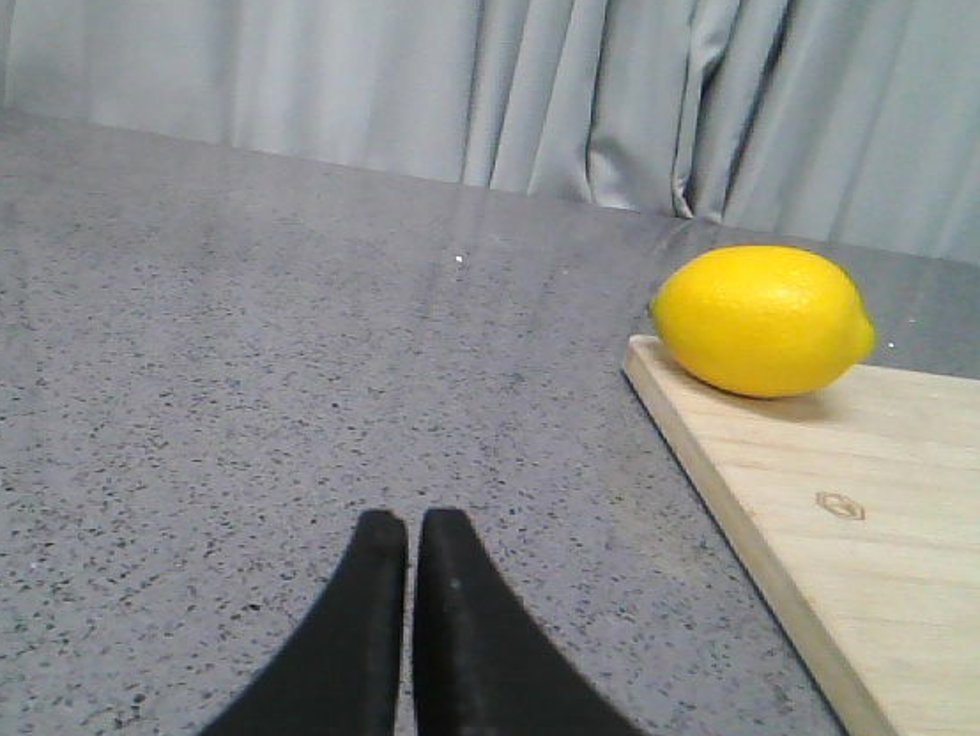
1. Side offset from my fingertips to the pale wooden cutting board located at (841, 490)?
right by 16.1 cm
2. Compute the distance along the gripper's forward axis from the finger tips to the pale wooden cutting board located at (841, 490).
18.5 cm
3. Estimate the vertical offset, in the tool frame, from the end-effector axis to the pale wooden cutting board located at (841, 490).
down by 10.1 cm
